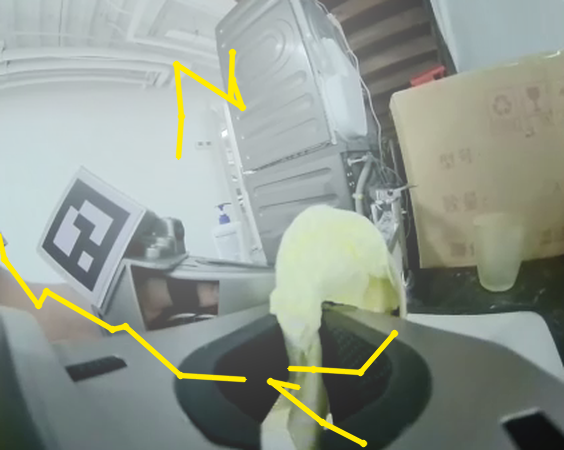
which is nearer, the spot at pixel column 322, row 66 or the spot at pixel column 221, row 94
The spot at pixel column 322, row 66.
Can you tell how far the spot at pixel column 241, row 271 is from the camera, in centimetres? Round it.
Roughly 15 centimeters.
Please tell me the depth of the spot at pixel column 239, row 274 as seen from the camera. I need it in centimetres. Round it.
Roughly 14 centimeters.
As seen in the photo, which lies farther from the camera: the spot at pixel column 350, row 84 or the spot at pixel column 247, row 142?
The spot at pixel column 247, row 142.
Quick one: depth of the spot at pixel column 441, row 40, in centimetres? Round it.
Roughly 92 centimeters.
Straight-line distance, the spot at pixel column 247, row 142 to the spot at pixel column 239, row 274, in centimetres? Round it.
Roughly 82 centimeters.
